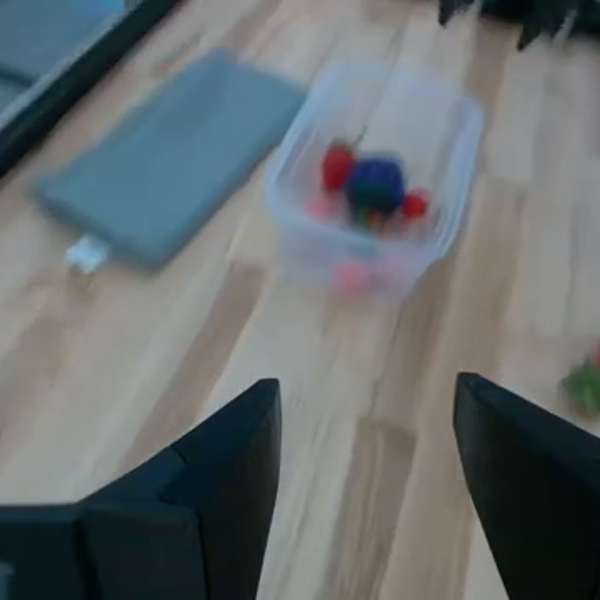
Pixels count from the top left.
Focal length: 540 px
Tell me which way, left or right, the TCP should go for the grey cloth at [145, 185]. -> Left.
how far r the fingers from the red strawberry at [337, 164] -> 35 cm.
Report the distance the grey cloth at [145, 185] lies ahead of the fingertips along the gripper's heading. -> 32 cm.
